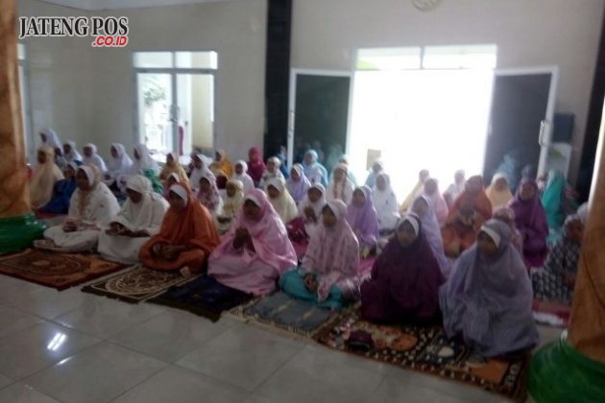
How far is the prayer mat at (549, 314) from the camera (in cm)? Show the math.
Opposite edges: (532, 310), (570, 310)
Physical size ≈ 25.9 cm
Size in pixels = 570 - 532 = 38 px
Focal length ≈ 480 px
Depth = focal length · physical size / size in pixels = 480 · 25.9 / 38 = 327.2 cm
